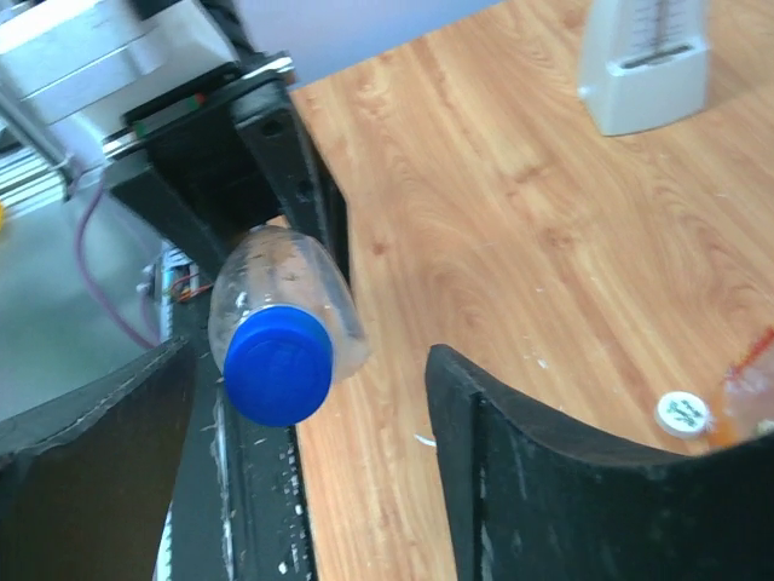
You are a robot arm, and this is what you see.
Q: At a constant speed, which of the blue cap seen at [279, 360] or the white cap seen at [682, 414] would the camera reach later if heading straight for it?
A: the white cap
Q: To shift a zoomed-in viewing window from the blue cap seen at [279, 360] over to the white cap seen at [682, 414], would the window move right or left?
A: right
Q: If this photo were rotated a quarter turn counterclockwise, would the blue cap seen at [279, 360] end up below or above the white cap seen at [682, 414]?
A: below
